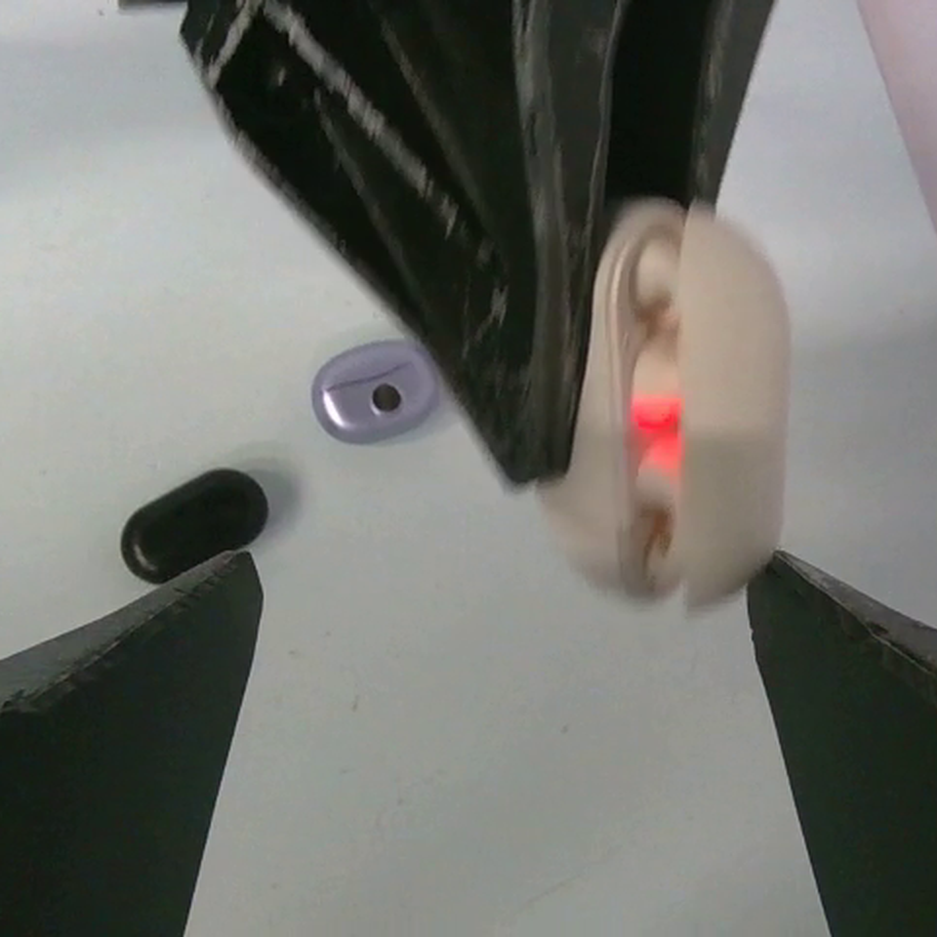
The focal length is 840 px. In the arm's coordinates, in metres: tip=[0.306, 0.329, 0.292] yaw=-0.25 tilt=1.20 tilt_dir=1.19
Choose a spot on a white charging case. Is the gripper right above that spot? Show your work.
White charging case: at (666, 498)
Going straight down, the gripper lands at: (321, 667)
Offset right in the image ≈ 0.017 m
Offset up in the image ≈ 0.006 m
Image right, in the arm's axes = (cos(yaw), sin(yaw)) = (cos(-0.25), sin(-0.25)) = (0.969, -0.247)
Image up, in the arm's axes = (-sin(yaw), cos(yaw)) = (0.247, 0.969)
Move = offset right × image right + offset up × image up = 0.017 × (0.969, -0.247) + 0.006 × (0.247, 0.969) = (0.018, 0.002) m
Goal = tip + move = (0.306, 0.329) + (0.018, 0.002) = (0.324, 0.331) m
Distance to move = √(0.018² + 0.002²) = 0.018 m
Lined up (within 0.02 m)? 0.018 < 0.02, so yes
